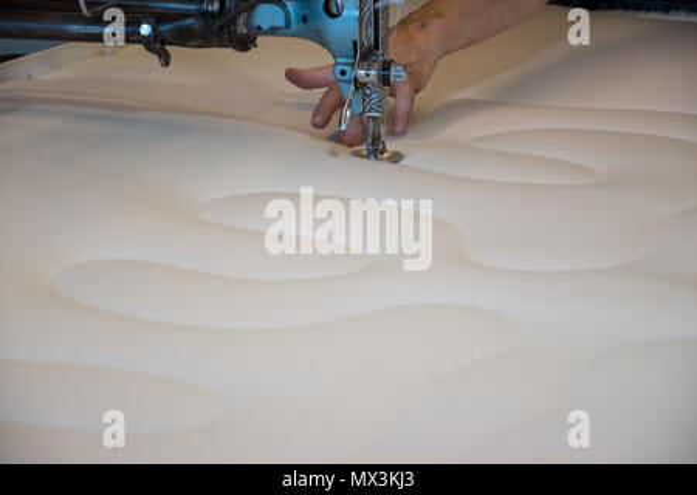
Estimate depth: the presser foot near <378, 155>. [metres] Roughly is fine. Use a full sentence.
In camera coordinates, the presser foot near <378, 155> has a depth of 1.26 m.

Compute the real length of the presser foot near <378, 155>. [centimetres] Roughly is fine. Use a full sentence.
In the real world, the longest dimension of the presser foot near <378, 155> is about 5 cm.

